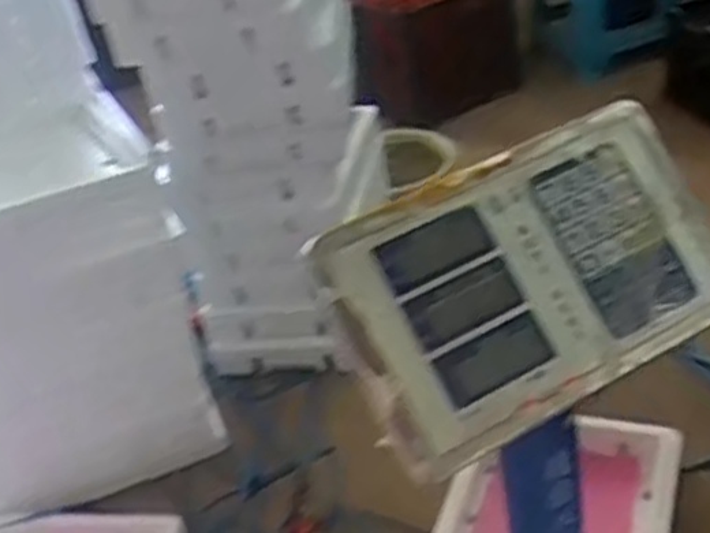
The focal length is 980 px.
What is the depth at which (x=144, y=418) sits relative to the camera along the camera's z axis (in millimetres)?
1339

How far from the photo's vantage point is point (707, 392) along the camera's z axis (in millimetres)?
1334

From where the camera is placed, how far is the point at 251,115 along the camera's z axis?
128.7 cm

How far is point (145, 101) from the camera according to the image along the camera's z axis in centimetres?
129.2

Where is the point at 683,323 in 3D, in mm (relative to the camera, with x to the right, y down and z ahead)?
(195, 34, 578)

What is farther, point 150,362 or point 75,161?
point 150,362

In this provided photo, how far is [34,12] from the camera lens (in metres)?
1.284

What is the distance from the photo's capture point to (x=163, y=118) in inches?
51.32

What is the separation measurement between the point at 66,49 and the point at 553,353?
3.196 ft

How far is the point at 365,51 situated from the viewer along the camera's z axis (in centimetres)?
214.3

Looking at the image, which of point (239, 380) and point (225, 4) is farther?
point (239, 380)

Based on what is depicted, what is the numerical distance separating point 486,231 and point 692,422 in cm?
89.6

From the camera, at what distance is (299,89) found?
1.275 metres

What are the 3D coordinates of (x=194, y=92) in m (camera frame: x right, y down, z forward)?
(-0.209, -0.227, 1.274)

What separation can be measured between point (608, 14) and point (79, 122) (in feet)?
4.340

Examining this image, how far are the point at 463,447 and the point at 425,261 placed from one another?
0.108 meters

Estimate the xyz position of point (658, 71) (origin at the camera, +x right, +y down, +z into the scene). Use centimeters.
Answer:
(62.4, -39.9, 200.1)

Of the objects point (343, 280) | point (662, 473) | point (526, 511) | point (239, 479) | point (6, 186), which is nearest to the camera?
point (343, 280)

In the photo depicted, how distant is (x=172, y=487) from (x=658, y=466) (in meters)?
0.648

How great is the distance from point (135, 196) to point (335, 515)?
475mm

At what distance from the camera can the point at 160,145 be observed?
1.325 meters

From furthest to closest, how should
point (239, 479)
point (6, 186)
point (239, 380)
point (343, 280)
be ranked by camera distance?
point (239, 380) > point (239, 479) > point (6, 186) > point (343, 280)
